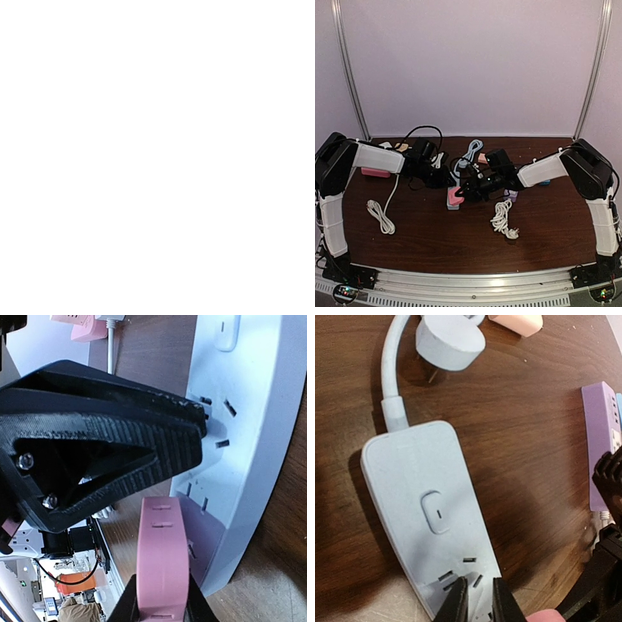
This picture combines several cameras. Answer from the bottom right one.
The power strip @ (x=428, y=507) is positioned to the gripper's left.
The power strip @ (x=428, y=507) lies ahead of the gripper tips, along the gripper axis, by 1 centimetre.
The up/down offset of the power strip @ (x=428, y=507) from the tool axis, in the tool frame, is 4 centimetres up.
